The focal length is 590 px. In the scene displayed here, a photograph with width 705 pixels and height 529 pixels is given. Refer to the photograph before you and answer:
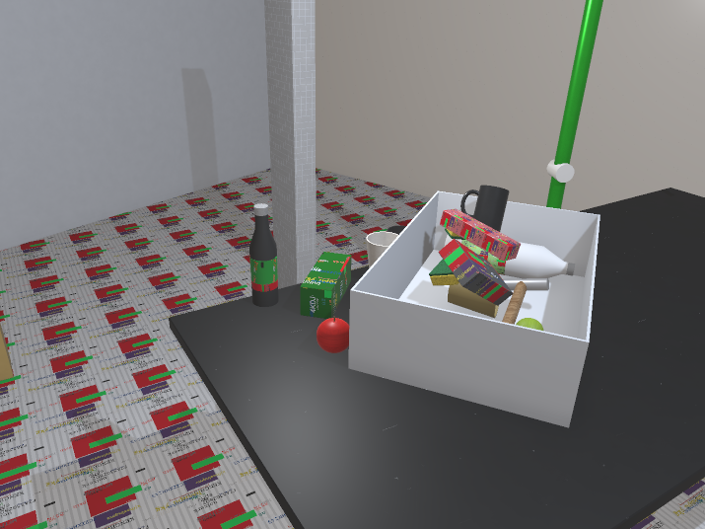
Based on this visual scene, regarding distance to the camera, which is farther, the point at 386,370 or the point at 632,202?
the point at 632,202

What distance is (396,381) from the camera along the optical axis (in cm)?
108.6

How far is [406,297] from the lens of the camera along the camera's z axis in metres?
1.367

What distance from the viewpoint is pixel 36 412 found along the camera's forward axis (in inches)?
89.40

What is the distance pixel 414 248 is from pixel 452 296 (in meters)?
0.176

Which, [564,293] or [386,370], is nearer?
[386,370]

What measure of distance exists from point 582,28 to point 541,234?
0.536 meters

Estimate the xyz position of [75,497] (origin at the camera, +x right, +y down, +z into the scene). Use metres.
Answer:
(-0.906, 0.763, 1.906)

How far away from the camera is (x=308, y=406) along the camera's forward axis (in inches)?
40.07

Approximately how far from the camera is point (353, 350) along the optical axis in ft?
3.598

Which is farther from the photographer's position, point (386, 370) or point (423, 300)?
point (423, 300)

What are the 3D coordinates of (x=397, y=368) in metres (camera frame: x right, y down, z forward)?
(0.083, 0.190, 1.073)

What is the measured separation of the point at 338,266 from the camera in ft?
4.419

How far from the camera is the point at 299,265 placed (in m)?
2.932

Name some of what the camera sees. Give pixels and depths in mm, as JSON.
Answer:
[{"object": "box", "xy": [474, 272], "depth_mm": 1093}, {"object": "mug", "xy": [488, 205], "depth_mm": 1401}, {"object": "bottle", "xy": [263, 261], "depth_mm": 1267}]

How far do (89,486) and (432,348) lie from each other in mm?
1500

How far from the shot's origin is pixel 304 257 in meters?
2.927

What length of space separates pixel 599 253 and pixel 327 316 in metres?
0.826
